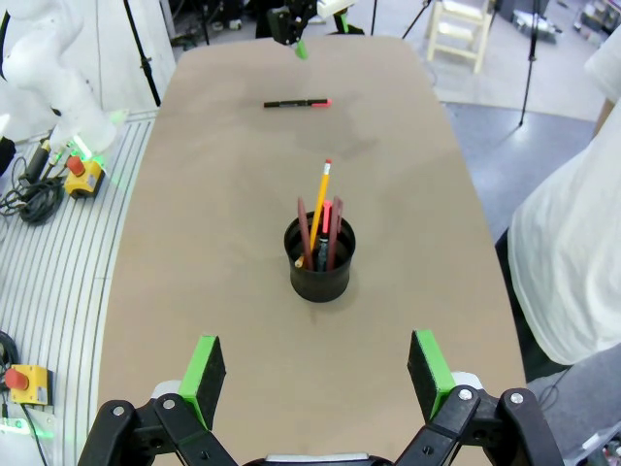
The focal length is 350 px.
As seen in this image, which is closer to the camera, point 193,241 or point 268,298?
point 268,298

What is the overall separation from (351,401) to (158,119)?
64.5cm

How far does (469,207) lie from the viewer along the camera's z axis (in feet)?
1.782

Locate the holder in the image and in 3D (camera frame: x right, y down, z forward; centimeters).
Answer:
(321,256), at (1.3, 1.5, 43.2)

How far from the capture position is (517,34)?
2661 millimetres

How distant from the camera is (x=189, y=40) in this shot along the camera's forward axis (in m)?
2.457

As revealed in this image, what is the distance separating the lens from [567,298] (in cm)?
45.7

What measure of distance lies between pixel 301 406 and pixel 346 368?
7.5 cm

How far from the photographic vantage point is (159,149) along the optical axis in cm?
62.3

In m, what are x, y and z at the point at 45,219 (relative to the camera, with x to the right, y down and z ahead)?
(-0.668, -0.061, 0.709)

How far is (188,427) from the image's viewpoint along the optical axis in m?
0.083

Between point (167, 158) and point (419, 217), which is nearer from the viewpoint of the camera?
point (419, 217)

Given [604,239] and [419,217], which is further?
[419,217]

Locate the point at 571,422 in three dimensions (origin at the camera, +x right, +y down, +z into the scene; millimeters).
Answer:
(1139, 778, 1089)

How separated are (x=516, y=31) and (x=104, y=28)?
3609mm

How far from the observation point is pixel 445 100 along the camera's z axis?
2.061 meters

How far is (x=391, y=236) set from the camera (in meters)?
0.520

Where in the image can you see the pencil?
[321, 198]

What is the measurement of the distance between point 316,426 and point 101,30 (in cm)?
191.1

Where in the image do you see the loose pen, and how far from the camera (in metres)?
(297, 103), 0.663 metres
